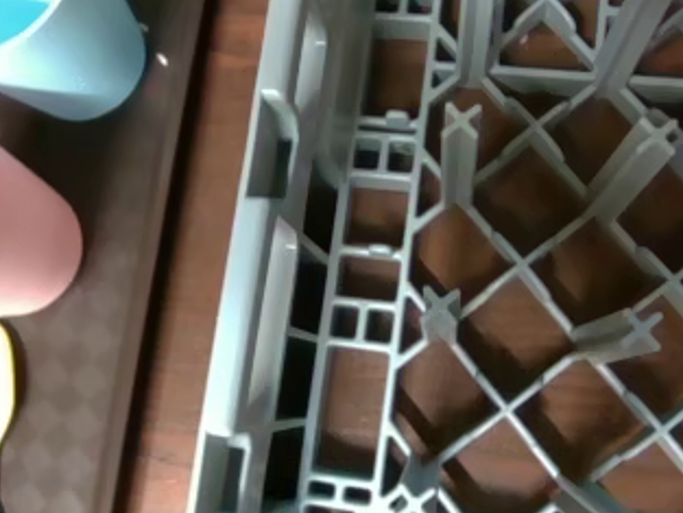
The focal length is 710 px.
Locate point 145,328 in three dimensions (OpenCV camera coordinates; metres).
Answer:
(-0.083, 0.031, 0.299)

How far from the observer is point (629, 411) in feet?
0.878

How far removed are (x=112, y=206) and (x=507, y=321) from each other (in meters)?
0.175

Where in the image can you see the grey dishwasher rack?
[636, 225]

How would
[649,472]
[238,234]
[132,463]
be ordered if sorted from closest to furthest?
[238,234] → [649,472] → [132,463]

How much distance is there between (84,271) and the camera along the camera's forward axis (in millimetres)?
306

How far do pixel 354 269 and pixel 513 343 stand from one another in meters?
0.070

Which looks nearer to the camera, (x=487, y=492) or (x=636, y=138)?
(x=636, y=138)

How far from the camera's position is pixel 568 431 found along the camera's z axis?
270mm

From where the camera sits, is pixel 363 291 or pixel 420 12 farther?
pixel 420 12

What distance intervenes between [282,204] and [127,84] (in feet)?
0.434

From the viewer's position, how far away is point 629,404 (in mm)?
262

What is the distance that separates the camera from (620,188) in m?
0.228

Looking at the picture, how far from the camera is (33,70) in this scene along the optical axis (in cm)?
25.5

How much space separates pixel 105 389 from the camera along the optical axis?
0.966 feet

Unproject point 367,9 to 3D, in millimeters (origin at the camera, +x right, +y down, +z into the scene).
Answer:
(11, -99, 289)

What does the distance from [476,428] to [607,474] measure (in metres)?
0.052

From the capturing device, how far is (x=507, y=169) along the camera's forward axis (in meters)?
0.288
